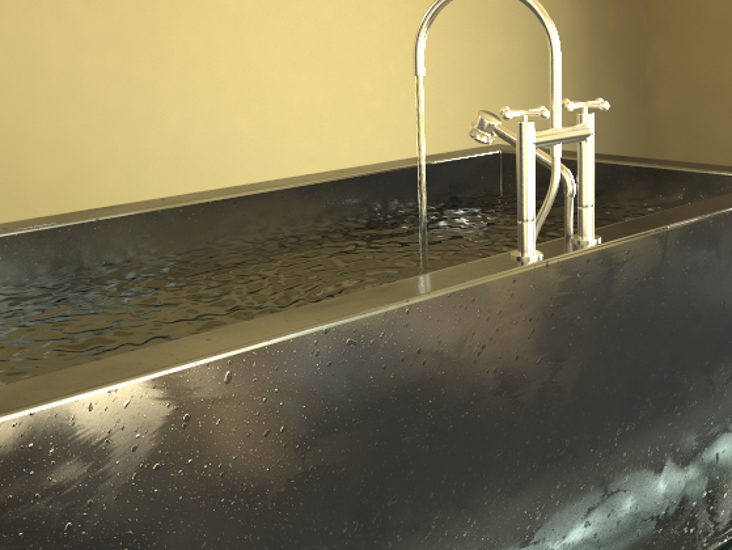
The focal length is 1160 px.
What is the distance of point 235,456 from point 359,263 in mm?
973

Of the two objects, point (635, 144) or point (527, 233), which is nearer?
point (527, 233)

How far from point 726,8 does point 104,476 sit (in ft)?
21.8

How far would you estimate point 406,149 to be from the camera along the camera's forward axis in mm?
6318

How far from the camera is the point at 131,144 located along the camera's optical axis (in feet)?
17.0

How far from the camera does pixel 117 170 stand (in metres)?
5.16

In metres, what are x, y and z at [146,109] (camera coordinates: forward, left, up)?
(5.21, 0.97, 0.74)

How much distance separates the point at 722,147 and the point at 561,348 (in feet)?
19.4

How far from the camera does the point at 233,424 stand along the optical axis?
59.3 inches

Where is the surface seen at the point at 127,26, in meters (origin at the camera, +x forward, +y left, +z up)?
(5.08, 1.03, 1.08)

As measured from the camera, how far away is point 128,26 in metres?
5.09

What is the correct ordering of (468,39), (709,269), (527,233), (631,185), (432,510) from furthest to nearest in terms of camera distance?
(468,39) > (631,185) > (709,269) > (527,233) > (432,510)

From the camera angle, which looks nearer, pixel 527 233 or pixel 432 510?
pixel 432 510

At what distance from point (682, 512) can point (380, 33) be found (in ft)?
13.7

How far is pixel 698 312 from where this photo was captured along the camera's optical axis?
2.24 meters

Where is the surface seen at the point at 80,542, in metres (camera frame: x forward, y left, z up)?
(1.38, 0.32, -0.30)

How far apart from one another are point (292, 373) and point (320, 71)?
14.5ft

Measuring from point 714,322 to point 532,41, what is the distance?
4.86m

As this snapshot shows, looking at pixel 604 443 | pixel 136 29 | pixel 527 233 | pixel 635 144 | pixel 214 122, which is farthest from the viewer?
pixel 635 144

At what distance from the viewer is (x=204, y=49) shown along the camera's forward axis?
5359 millimetres

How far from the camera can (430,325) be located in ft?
5.66

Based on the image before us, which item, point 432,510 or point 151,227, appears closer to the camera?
point 432,510

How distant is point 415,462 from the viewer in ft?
5.73
